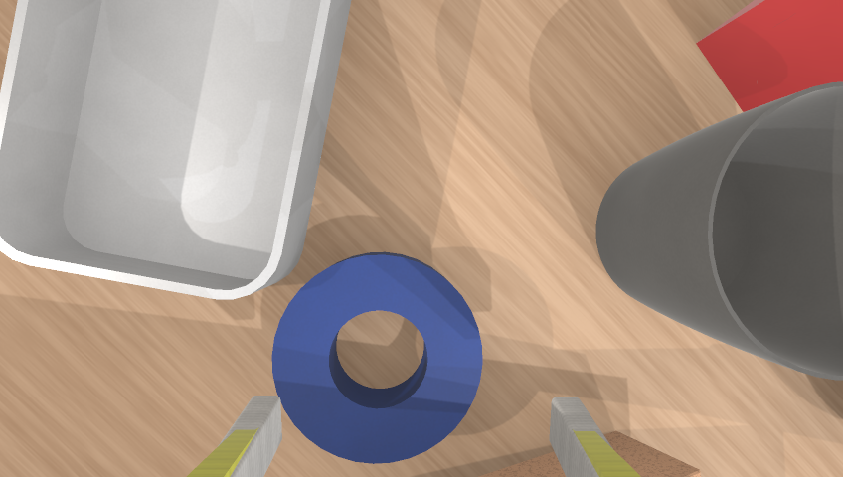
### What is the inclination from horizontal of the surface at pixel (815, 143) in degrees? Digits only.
86

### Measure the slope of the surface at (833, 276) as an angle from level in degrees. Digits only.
86

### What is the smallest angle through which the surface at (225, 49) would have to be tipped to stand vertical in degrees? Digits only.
90

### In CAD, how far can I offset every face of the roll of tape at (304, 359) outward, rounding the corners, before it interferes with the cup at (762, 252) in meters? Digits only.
0.051

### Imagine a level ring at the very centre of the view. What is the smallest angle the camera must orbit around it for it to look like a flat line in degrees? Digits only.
87

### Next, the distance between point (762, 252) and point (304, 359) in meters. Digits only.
0.165

